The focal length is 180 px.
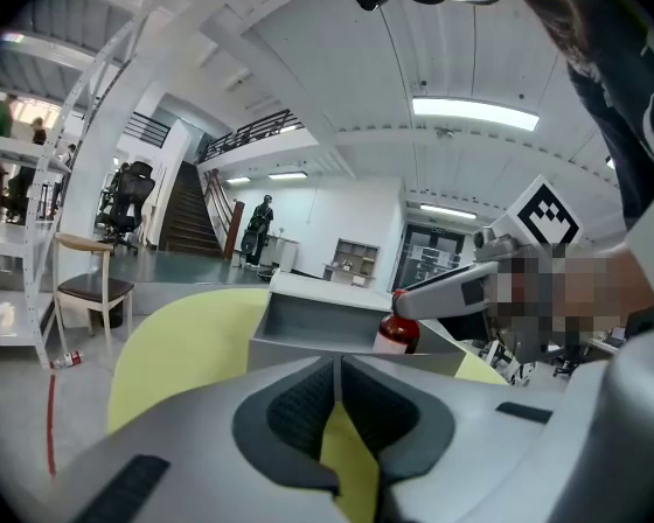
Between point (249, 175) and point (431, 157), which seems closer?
point (431, 157)

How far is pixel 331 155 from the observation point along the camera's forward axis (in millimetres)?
3310

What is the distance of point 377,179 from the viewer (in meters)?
3.490

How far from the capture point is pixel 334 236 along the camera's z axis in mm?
3783

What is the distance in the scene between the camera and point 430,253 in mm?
5183

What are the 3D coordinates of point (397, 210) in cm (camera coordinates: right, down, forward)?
(151.6, -111.3, 359.5)

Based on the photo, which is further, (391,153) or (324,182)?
(324,182)

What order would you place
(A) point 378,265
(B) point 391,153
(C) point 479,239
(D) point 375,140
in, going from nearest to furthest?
1. (C) point 479,239
2. (D) point 375,140
3. (B) point 391,153
4. (A) point 378,265

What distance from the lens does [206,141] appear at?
230.33 inches

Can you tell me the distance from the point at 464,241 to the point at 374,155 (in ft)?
13.115

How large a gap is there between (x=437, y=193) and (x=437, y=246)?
7.380ft

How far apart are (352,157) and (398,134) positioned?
48.16 inches

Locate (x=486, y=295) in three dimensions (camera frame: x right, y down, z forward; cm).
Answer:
(12.7, 2.6, 10.9)

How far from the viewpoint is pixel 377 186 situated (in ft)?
11.418

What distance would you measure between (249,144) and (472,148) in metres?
4.482

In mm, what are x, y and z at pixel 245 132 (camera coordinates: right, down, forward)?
(-2363, -3749, 4292)

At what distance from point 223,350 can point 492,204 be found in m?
4.758

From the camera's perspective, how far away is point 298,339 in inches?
9.56

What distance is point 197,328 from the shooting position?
21.0 cm

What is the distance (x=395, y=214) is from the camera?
136.25 inches

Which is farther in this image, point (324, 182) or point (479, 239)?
point (324, 182)

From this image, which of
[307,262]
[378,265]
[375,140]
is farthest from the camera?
[307,262]

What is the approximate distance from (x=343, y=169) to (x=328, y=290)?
4.055m
